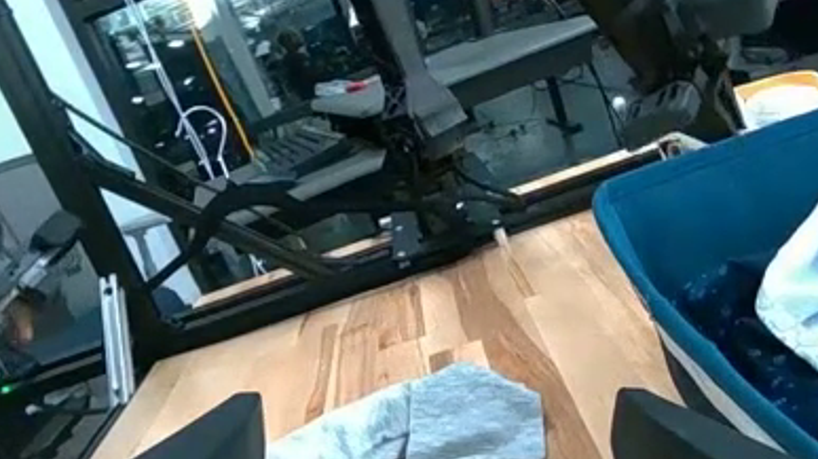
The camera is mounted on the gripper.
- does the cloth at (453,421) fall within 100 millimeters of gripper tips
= no
